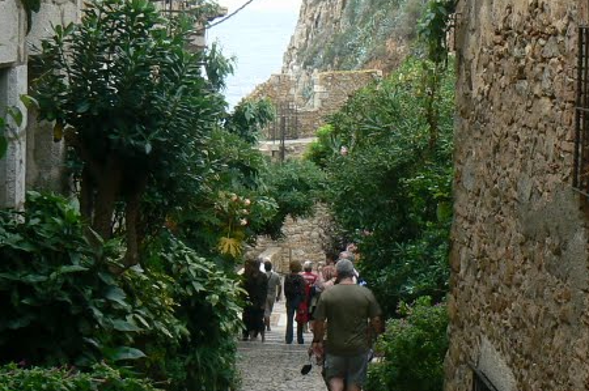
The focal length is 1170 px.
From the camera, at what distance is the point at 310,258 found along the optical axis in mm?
30178

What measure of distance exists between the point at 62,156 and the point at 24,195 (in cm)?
178

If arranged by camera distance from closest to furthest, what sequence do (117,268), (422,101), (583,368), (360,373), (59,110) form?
1. (583,368)
2. (117,268)
3. (59,110)
4. (360,373)
5. (422,101)

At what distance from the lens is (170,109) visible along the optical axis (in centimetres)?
919

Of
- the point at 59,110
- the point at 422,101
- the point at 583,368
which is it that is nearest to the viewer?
the point at 583,368

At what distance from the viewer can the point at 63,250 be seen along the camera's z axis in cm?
703

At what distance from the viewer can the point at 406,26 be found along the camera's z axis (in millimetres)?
41365

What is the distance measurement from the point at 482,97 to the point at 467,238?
1107 millimetres

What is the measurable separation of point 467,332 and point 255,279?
28.4 ft

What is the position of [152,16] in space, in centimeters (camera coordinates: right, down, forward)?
(-114, -144, 929)

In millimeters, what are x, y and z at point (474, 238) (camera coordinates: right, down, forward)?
(1299, 308, 8510)

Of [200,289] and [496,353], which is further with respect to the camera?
[200,289]

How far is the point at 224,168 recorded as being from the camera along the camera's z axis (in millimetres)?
11543

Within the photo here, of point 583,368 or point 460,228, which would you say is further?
point 460,228

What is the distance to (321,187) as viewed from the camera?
2419cm

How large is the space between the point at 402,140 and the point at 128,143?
8.01 m

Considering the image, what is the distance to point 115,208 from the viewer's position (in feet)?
32.5

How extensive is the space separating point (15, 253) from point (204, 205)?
5.25 m

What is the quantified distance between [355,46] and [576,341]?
44.9 m

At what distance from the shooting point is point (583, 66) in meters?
5.86

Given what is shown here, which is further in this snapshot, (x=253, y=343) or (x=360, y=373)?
(x=253, y=343)

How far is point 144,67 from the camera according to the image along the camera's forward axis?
29.8ft

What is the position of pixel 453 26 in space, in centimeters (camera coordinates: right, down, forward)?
(129, -137, 939)
